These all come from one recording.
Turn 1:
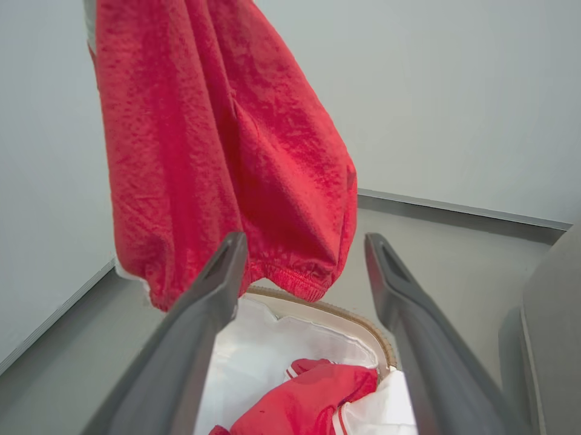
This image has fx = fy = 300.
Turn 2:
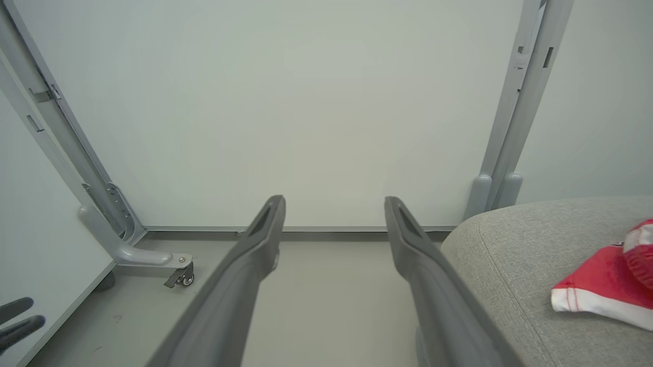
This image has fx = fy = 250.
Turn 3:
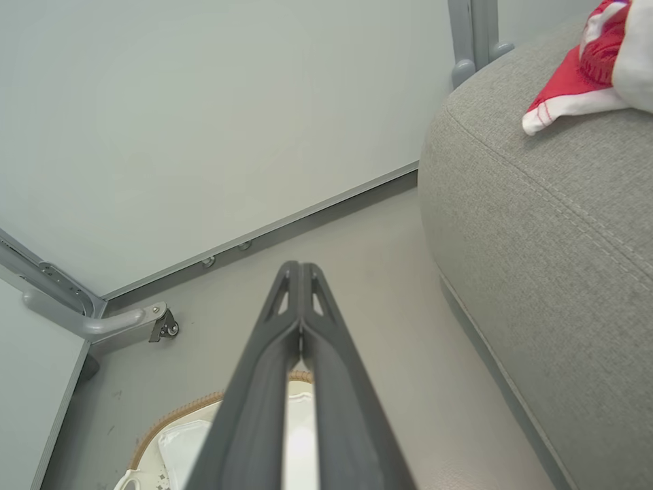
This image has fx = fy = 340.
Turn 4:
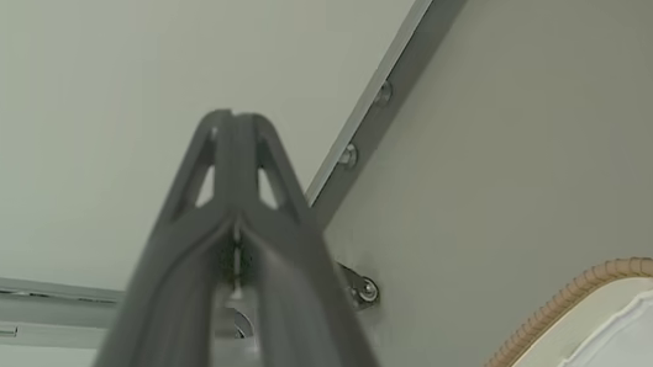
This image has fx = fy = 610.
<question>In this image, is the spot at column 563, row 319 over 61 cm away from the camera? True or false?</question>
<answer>False.</answer>
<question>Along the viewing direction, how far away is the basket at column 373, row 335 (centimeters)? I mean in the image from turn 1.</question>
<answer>Roughly 37.4 cm.</answer>
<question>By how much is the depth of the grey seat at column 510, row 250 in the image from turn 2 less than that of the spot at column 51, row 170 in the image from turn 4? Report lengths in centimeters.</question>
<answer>45.3 cm.</answer>
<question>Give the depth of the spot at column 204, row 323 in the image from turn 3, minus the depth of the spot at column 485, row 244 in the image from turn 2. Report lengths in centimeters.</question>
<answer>43.0 cm.</answer>
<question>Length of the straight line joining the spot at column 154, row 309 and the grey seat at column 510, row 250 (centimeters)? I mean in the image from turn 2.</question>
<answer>Roughly 75.0 cm.</answer>
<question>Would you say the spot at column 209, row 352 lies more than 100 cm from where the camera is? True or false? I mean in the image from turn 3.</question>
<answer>False.</answer>
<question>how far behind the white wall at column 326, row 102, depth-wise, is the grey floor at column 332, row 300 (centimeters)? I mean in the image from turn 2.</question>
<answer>Roughly 8.1 cm.</answer>
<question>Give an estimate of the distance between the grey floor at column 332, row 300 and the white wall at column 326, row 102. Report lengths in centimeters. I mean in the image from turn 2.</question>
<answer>Roughly 45.2 cm.</answer>
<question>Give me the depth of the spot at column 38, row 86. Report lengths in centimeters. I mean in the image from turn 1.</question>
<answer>Roughly 44.6 cm.</answer>
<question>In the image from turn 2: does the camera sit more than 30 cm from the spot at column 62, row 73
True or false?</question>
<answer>True.</answer>
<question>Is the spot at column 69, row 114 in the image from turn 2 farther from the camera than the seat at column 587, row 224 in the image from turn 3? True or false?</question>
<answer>True.</answer>
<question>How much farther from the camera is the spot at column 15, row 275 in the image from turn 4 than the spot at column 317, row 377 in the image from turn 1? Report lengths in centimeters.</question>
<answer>47.2 cm.</answer>
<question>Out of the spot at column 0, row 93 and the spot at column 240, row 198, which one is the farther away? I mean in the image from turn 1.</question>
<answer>The spot at column 0, row 93.</answer>
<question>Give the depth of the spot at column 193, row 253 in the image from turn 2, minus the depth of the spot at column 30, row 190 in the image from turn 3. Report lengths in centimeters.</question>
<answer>17.5 cm.</answer>
